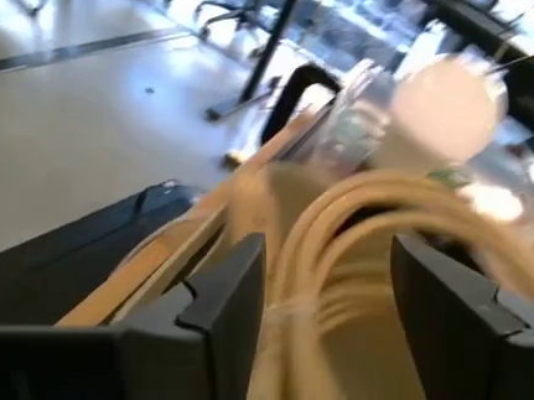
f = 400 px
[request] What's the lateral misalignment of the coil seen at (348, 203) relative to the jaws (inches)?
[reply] right by 0.6
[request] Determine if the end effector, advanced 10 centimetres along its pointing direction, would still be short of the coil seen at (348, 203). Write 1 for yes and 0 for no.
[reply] 0
